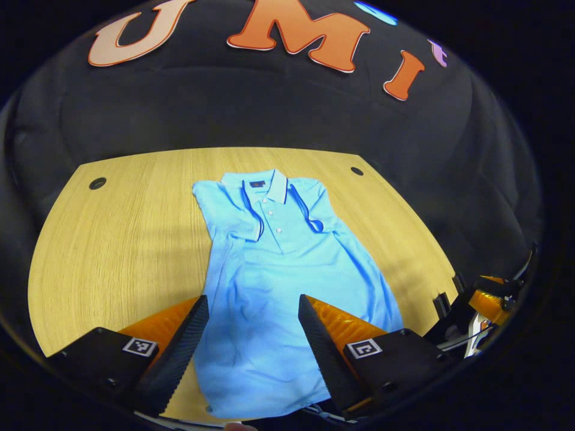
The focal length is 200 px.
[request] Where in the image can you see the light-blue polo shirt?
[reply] (278, 287)
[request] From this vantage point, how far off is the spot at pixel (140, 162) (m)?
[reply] Maybe 0.415 metres.
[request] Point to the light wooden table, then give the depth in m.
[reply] (122, 239), 0.246 metres
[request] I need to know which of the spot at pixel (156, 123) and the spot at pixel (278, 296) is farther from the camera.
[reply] I'd go with the spot at pixel (156, 123).
